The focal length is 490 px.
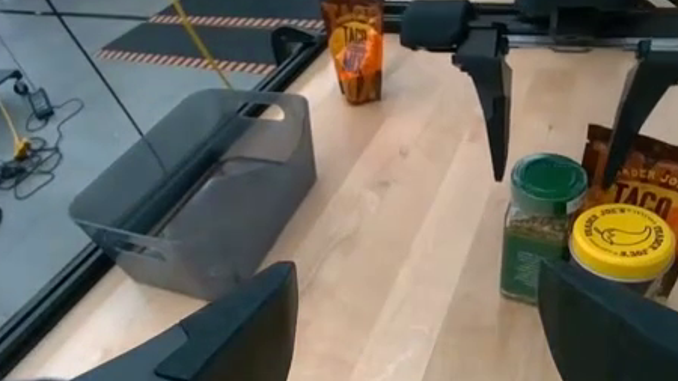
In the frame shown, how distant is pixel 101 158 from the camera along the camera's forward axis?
7.952 ft

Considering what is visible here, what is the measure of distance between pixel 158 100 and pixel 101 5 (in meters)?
2.127

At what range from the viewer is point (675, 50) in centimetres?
23.4

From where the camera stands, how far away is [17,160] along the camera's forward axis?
8.326 feet

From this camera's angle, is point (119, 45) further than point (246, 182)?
Yes

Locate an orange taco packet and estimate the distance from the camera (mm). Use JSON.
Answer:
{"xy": [666, 198], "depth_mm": 281}

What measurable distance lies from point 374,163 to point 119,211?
9.55 inches

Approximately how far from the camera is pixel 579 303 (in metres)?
0.084

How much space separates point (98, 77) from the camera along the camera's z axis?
10.425 ft

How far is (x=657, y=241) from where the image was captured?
236 mm

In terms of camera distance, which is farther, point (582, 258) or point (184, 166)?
point (184, 166)

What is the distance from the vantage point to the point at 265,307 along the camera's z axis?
0.084 meters

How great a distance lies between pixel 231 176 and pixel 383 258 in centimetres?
20.8

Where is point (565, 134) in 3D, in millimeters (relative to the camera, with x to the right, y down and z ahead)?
(230, -57, 482)

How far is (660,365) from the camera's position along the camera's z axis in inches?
2.52

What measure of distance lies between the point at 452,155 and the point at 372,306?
194 mm

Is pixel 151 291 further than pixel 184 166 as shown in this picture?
No

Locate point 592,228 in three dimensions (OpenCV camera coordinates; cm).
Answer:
(13.6, 2.0, 25.2)
